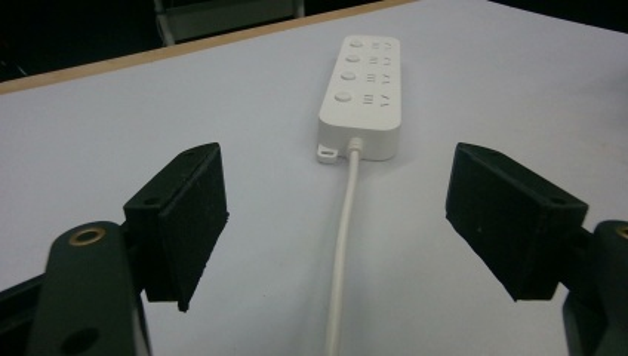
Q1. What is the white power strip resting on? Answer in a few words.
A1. A pale tabletop.

Q2. Is the spot at (419, 86) more distant from the camera than 30 centimeters?
A2. Yes

Q3. Which is farther out, the spot at (390, 321) or the spot near (363, 95)?
A3. spot near (363, 95)

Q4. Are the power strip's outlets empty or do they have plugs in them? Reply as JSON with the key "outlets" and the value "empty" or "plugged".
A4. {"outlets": "empty"}

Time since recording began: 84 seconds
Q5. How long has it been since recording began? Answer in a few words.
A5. 84 seconds

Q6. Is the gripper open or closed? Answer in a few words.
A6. It is open.

